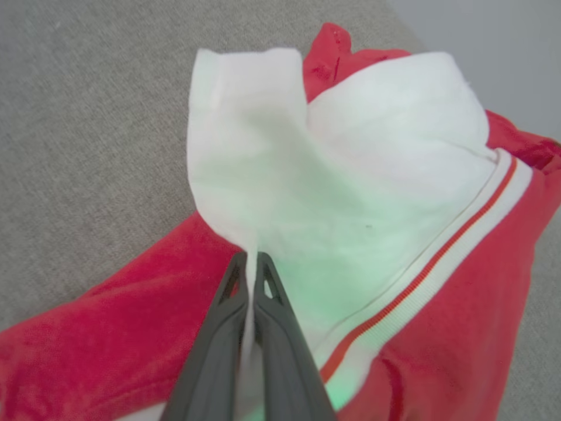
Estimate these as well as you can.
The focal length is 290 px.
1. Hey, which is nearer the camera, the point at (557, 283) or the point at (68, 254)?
Looks like the point at (68, 254).
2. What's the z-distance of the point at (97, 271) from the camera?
Somewhere near 113 mm.
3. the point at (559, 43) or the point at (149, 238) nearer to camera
Closer: the point at (149, 238)
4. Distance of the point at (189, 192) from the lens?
Its depth is about 130 mm.
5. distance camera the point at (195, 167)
It's roughly 103 mm from the lens.
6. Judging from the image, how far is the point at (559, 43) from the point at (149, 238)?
I get 416 mm.
